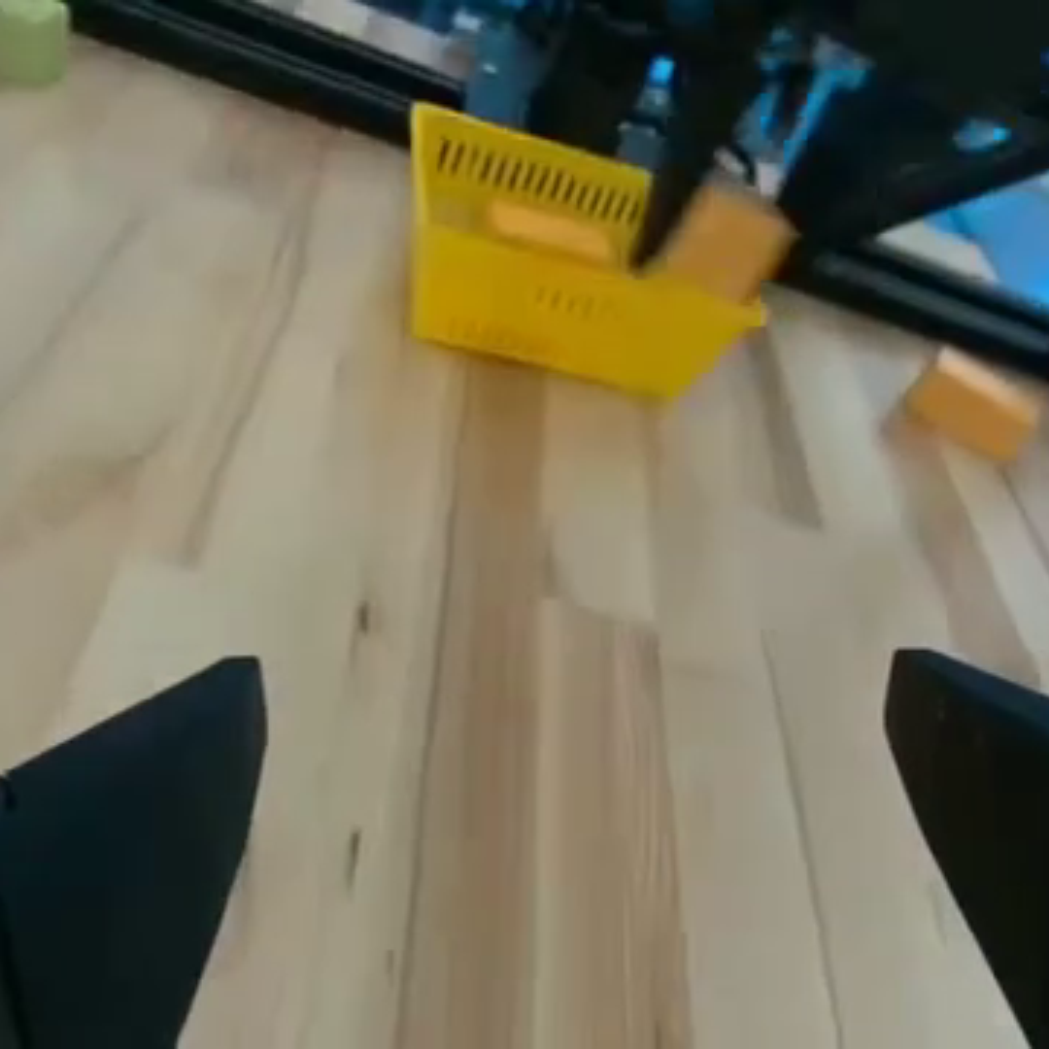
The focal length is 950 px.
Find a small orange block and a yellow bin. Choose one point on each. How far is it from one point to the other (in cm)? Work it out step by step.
Small orange block: at (968, 403), depth ~ 49.5 cm
Yellow bin: at (581, 319), depth ~ 39.0 cm
Difference in the image plane ~ 21.5 cm
Depth difference = 49.5 - 39.0 = 10.5 cm
Straight-line distance = sqrt(difference in the image plane**2 + depth difference**2) = sqrt(21.5**2 + 10.5**2) = 23.9 cm
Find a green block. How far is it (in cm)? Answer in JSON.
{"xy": [30, 62], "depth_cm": 42.3}
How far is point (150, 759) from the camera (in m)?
0.079
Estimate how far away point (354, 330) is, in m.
0.387
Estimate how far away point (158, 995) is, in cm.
8.1
